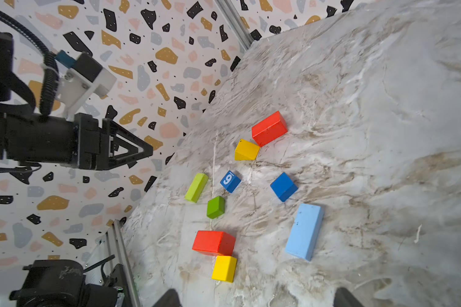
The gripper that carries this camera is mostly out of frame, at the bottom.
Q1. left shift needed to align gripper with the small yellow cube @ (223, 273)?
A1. yes

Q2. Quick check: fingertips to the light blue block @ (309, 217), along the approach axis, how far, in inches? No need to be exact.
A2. 6 inches along the approach axis.

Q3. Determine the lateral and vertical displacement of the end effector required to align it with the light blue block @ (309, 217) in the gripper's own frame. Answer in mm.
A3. The in-plane displacement from the gripper axis to the light blue block @ (309, 217) amounts to 66 millimeters to the right and 60 millimeters down.

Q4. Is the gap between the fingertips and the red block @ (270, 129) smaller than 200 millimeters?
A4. no

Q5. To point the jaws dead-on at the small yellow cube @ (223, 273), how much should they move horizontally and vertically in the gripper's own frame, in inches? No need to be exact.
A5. Shift 2 inches to the left and 6 inches down.

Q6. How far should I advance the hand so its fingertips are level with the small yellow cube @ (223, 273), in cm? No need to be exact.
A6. Approximately 14 centimeters.

